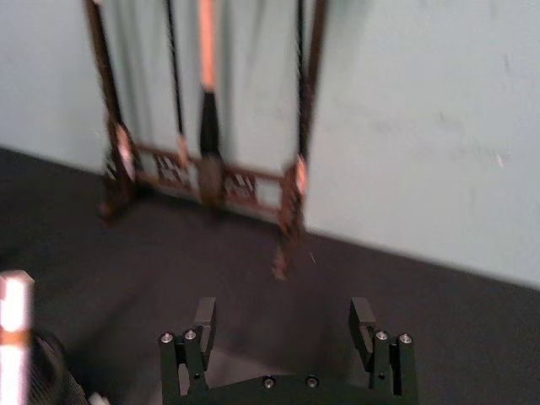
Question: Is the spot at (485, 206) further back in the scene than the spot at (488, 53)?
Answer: yes

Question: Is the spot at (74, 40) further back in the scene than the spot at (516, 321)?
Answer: yes

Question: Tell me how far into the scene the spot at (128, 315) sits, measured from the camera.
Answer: around 33.8 centimeters

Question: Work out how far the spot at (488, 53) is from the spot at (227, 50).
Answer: around 25.9 centimeters

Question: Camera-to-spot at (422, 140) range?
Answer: around 34.7 centimeters

